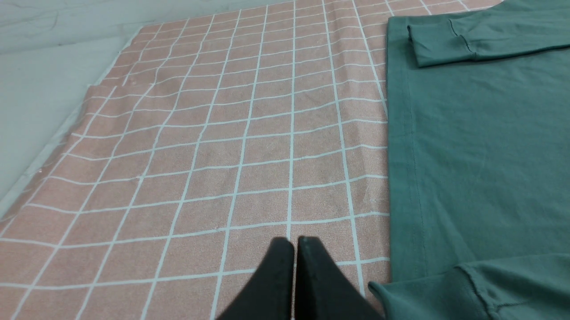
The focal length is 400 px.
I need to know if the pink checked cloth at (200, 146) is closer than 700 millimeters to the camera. Yes
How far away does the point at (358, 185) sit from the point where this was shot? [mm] 320
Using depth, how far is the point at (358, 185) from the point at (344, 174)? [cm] 1.9
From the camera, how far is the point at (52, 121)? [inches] 20.9
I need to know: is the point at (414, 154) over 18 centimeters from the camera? Yes
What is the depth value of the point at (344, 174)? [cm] 33.4
